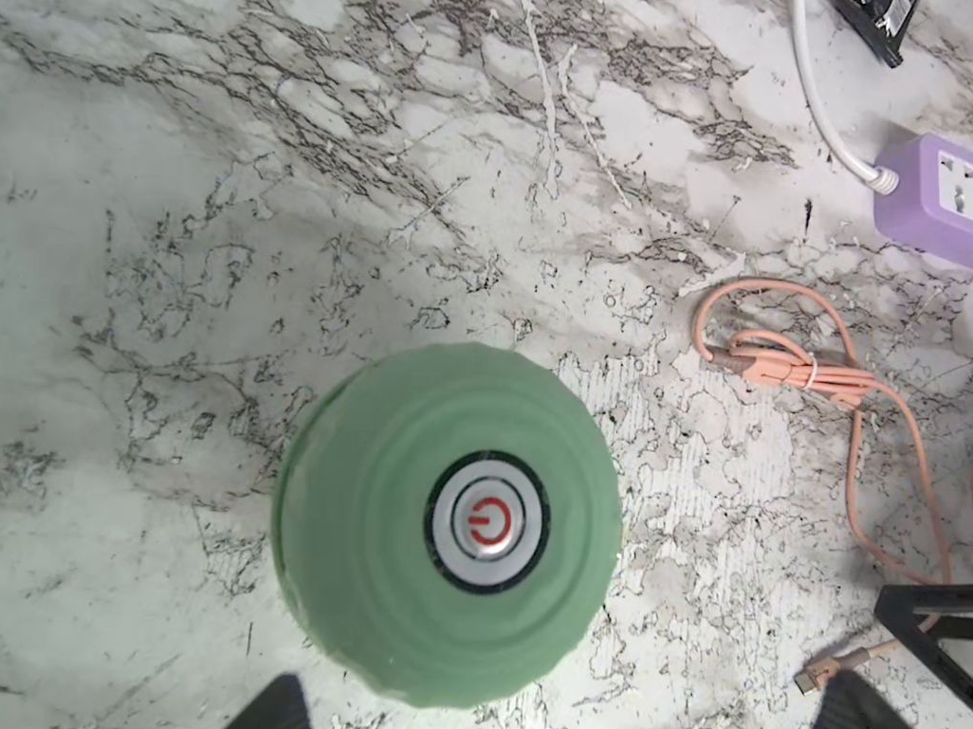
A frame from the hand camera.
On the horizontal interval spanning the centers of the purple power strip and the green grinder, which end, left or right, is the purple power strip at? Right
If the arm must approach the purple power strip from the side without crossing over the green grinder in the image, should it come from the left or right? Right
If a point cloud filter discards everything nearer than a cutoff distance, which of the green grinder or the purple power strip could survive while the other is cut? The purple power strip
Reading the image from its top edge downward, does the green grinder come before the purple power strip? No
